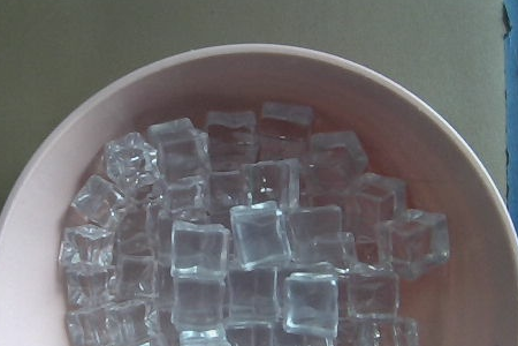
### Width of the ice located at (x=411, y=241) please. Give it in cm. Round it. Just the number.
3

